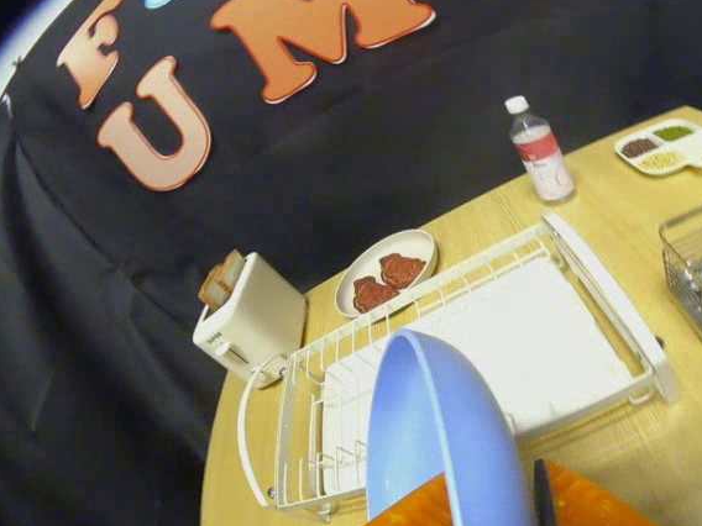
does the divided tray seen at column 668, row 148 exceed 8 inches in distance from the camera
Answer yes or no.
Yes
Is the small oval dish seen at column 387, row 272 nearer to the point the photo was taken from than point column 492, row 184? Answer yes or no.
Yes
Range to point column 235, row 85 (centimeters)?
72.0 centimeters
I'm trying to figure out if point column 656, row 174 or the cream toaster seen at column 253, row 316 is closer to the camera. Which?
Point column 656, row 174
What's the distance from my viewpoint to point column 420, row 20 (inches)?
23.7 inches
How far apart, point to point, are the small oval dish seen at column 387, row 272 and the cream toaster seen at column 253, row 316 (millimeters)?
236 millimeters
